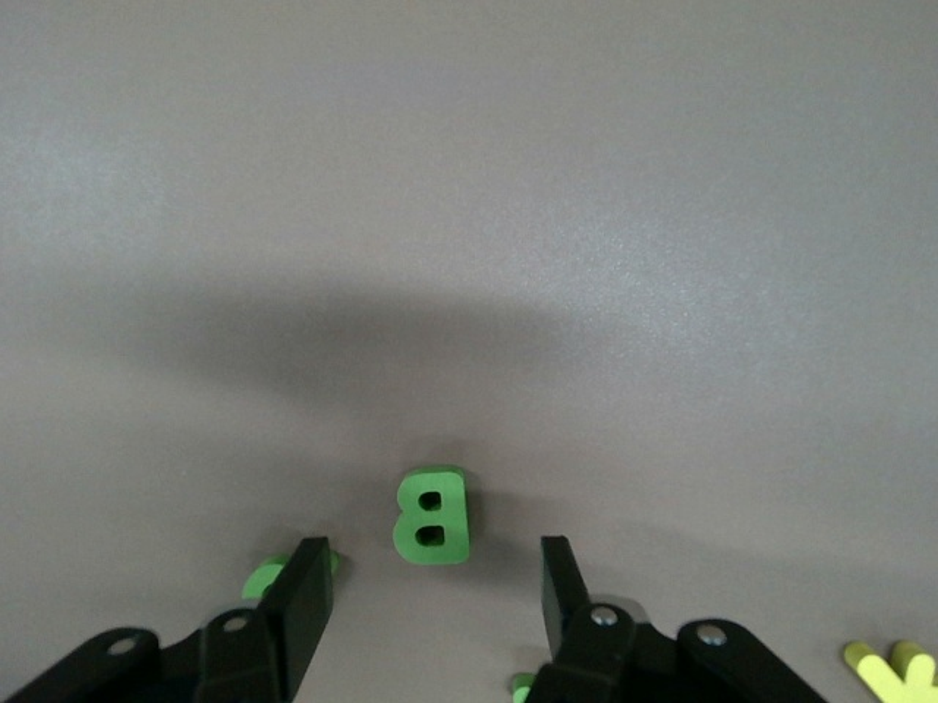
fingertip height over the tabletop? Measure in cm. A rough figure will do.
3 cm
